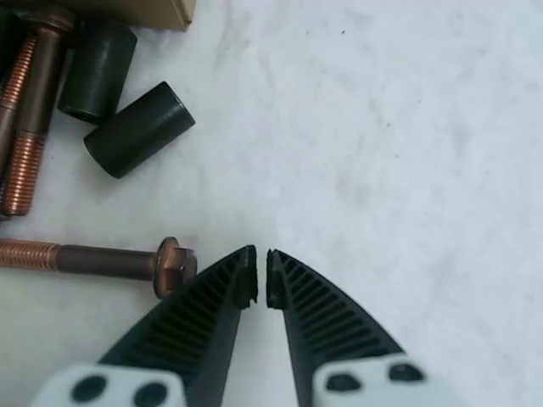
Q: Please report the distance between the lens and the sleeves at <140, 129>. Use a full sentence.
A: Relative to the camera, the sleeves at <140, 129> sits at a depth of 13.1 cm.
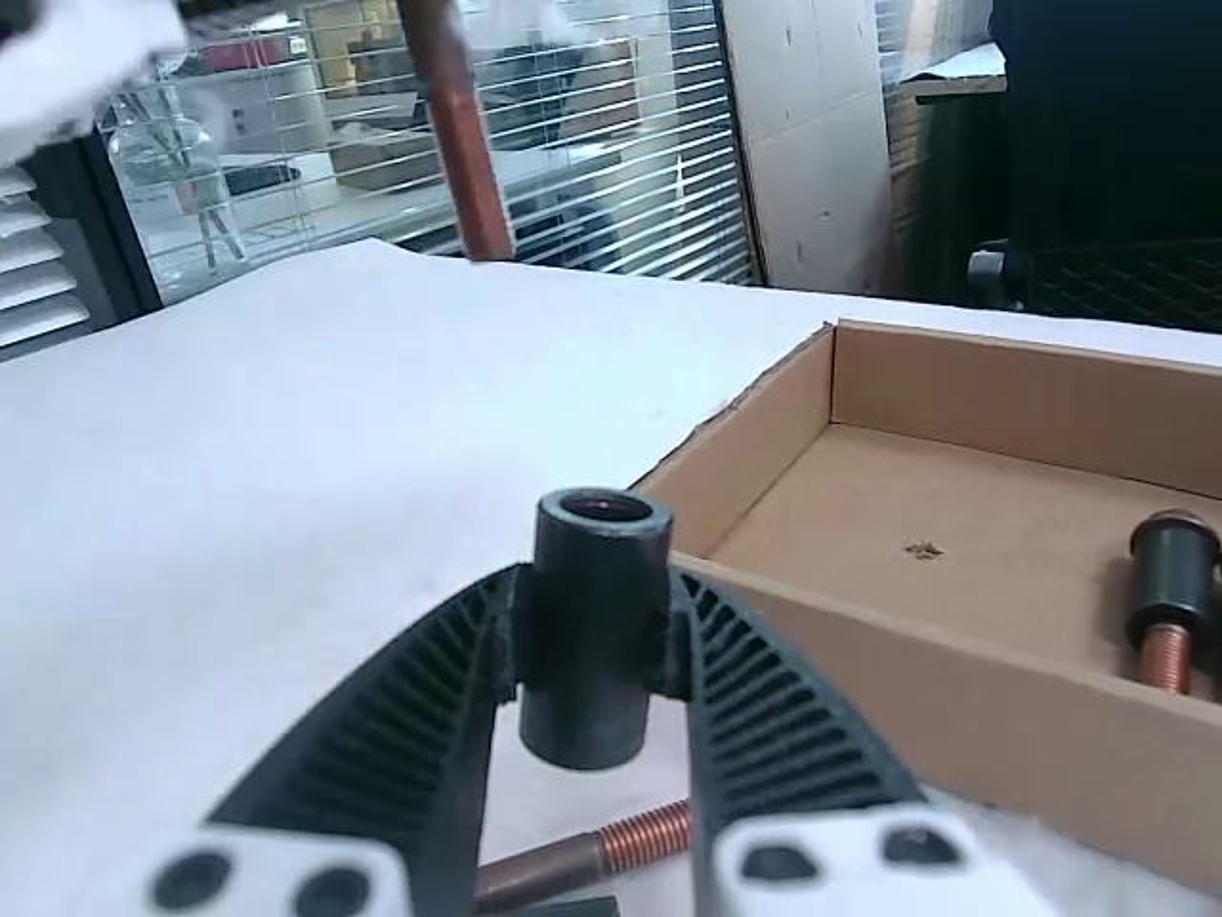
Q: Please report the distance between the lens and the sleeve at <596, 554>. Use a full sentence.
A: Relative to the camera, the sleeve at <596, 554> sits at a depth of 11.0 cm.
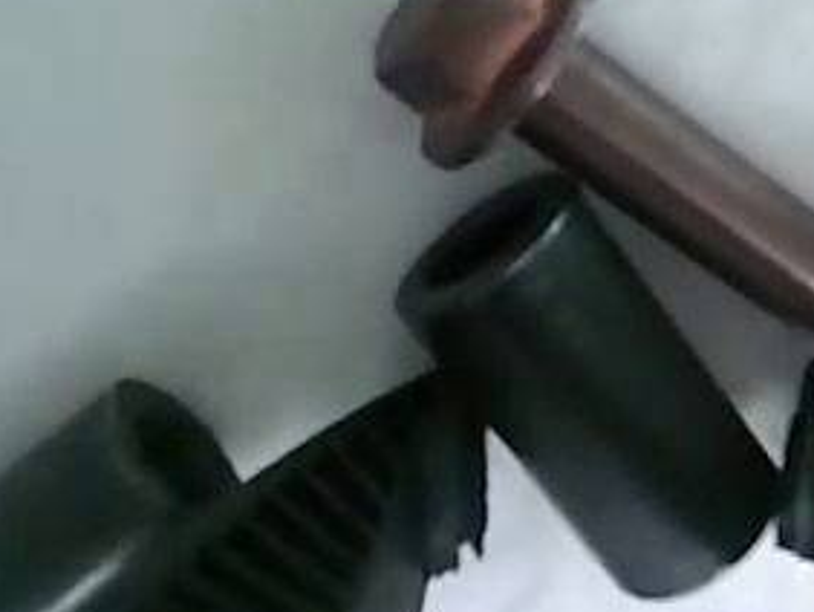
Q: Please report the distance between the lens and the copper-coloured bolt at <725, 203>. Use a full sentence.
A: Relative to the camera, the copper-coloured bolt at <725, 203> sits at a depth of 11.1 cm.
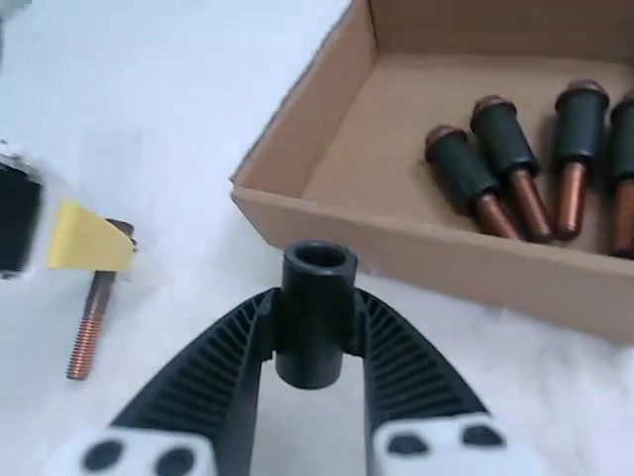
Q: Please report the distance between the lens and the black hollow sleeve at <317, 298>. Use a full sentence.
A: Relative to the camera, the black hollow sleeve at <317, 298> sits at a depth of 11.1 cm.
